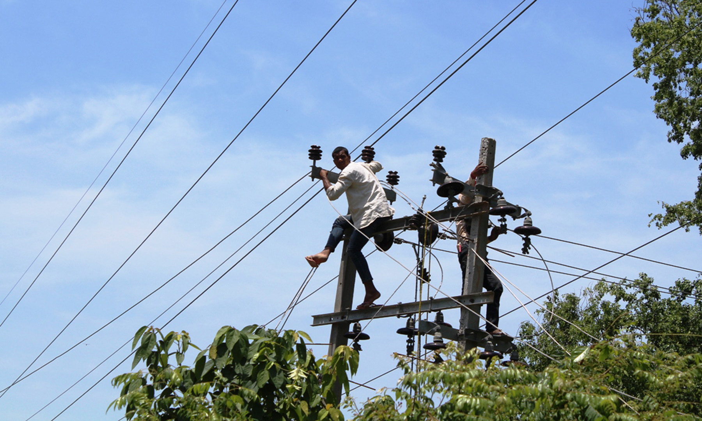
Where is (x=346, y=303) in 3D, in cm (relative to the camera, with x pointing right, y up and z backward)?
(-5, -106, -945)

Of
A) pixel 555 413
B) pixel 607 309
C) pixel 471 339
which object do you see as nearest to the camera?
pixel 555 413

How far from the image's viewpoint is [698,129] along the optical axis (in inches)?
829

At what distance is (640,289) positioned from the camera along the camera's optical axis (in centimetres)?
2342

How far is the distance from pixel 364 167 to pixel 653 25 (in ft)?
51.0

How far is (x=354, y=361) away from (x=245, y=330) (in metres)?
0.94

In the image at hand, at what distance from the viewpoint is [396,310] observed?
28.8ft

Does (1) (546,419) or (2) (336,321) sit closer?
(1) (546,419)

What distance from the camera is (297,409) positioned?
21.5 feet

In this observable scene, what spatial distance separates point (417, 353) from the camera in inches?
231

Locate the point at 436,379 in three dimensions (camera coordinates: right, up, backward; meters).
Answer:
(0.55, -1.10, -5.41)

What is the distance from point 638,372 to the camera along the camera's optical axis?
554 cm

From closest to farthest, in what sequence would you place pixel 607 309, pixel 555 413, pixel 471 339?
1. pixel 555 413
2. pixel 471 339
3. pixel 607 309

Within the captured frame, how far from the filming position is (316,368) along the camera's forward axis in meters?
6.98

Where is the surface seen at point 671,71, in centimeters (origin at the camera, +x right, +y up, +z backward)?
(823, 357, -2144)

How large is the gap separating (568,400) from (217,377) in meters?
2.81

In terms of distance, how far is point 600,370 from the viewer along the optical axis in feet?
18.7

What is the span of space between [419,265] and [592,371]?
155 inches

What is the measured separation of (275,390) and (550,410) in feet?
7.95

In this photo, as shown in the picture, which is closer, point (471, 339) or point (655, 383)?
point (655, 383)

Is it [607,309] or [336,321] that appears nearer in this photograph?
[336,321]

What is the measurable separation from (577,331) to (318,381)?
1798cm

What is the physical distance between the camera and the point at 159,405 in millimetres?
6395
